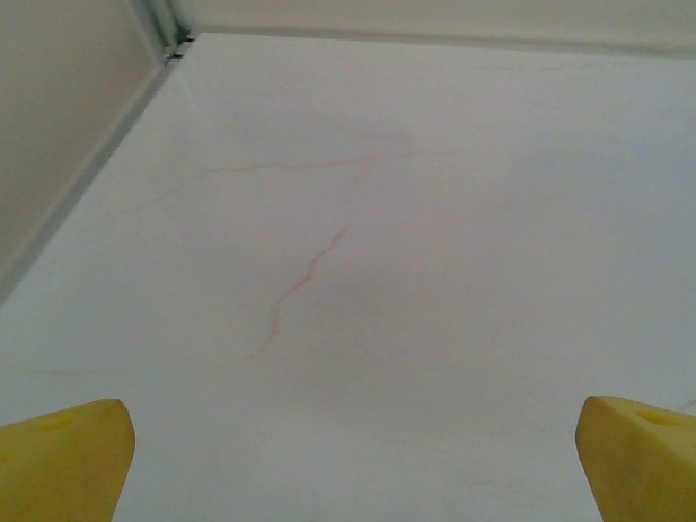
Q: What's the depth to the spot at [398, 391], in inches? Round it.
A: Around 9 inches
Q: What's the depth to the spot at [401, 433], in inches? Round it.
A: Around 9 inches
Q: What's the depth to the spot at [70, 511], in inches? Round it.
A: Around 3 inches
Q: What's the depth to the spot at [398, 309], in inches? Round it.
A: Around 10 inches
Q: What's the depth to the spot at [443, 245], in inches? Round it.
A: Around 11 inches
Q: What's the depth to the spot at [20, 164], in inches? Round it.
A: Around 14 inches
